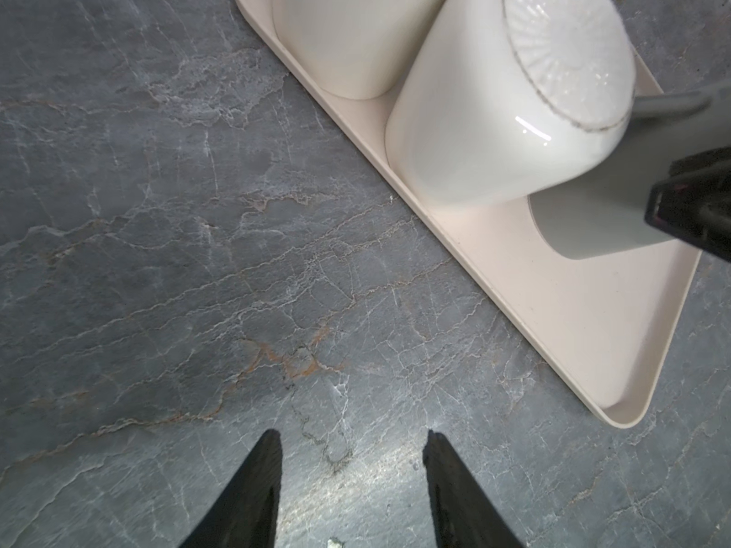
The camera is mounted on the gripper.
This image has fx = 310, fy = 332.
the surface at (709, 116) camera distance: 14.6 centimetres
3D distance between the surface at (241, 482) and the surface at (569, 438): 23.0 centimetres
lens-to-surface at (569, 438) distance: 21.7 centimetres
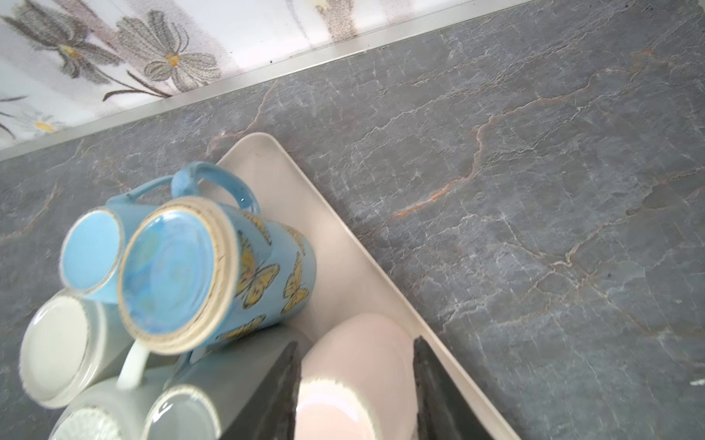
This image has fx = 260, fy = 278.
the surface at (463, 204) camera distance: 22.7 centimetres
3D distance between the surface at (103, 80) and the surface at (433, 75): 41.8 centimetres
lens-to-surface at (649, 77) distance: 20.8 centimetres
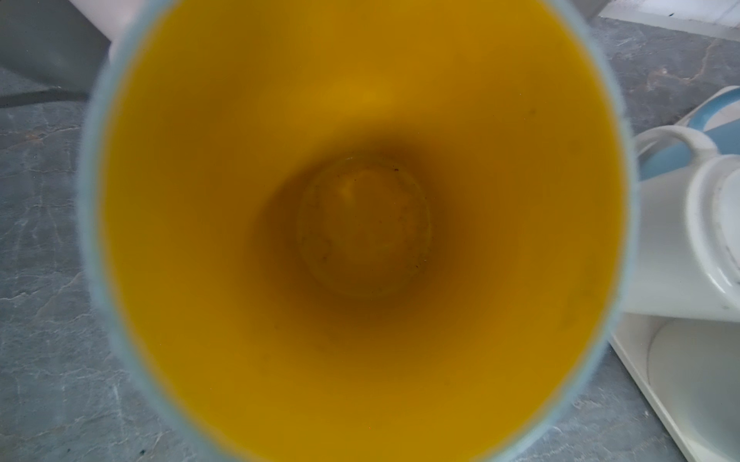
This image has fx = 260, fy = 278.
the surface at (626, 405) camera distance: 18.5 centimetres
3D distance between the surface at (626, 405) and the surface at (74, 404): 35.6 centimetres
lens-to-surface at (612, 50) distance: 25.2 centimetres
